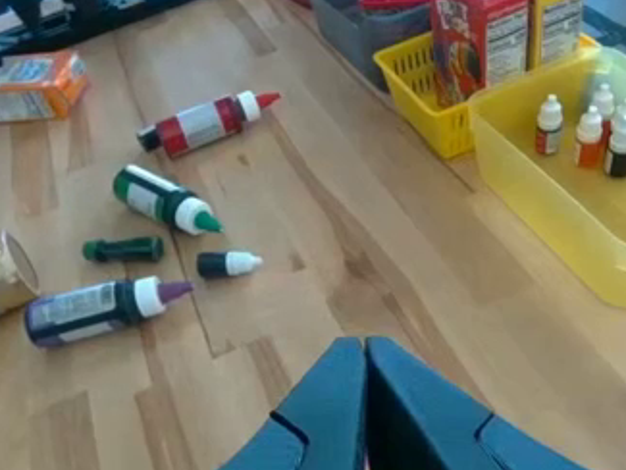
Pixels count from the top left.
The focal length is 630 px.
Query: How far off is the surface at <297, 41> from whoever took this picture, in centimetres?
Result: 70.8 centimetres
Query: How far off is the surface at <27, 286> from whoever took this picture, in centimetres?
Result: 47.0 centimetres
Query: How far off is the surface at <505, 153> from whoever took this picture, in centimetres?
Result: 43.2 centimetres
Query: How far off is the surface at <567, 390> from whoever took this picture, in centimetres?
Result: 35.8 centimetres
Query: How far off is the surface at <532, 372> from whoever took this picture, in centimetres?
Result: 37.0 centimetres
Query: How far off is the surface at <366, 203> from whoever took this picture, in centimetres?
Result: 50.2 centimetres
